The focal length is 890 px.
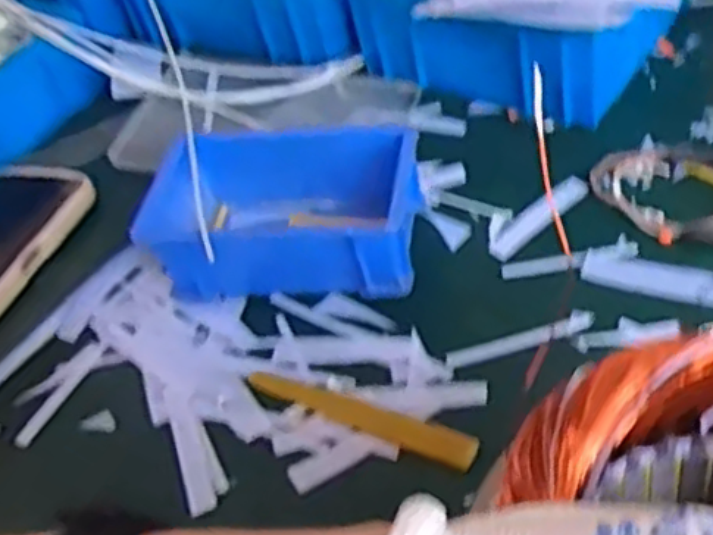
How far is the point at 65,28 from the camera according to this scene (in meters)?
0.693

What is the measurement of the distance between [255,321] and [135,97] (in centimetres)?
24.0

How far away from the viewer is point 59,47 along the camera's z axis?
680 mm

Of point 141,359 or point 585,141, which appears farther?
point 585,141

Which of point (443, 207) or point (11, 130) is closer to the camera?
point (443, 207)

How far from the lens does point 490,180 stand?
57.6 cm

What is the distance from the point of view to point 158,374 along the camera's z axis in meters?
0.509

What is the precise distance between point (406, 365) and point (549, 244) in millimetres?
120

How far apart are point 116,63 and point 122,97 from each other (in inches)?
1.30

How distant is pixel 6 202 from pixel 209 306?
0.174 meters

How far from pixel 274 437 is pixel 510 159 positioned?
24.6cm

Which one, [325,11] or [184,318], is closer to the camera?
[184,318]

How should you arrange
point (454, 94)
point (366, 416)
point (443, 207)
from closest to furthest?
point (366, 416) → point (443, 207) → point (454, 94)

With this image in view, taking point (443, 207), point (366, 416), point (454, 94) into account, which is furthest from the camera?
point (454, 94)

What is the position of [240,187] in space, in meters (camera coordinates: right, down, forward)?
(-0.070, -0.050, 0.601)

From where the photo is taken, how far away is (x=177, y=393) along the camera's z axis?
19.48 inches

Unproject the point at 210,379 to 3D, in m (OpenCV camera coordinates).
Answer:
(-0.074, 0.061, 0.496)

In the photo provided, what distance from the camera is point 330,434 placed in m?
0.450

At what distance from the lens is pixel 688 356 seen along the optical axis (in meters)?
0.256

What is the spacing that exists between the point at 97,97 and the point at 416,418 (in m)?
0.383

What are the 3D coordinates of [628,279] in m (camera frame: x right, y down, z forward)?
(0.155, 0.007, 0.488)

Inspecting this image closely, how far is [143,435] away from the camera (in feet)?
1.582

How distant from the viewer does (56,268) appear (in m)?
0.589
